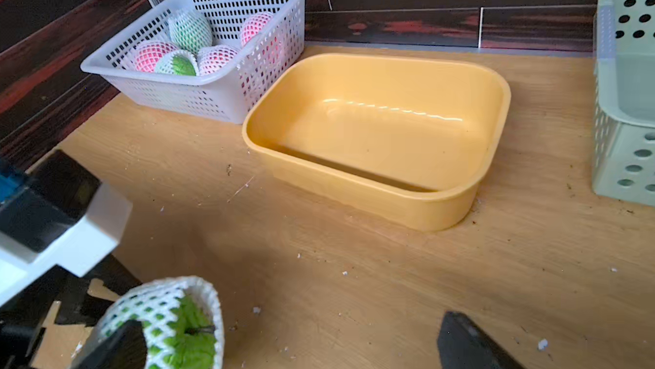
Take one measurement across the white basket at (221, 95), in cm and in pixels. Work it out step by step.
Real size ≈ 35.5 cm
Opposite edges: (86, 71), (303, 44)
Size in pixels = √((303 - 86)² + (71 - 44)²) = 219 px
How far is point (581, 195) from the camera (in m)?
0.267
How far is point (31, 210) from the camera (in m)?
0.145
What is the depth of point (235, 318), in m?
0.287
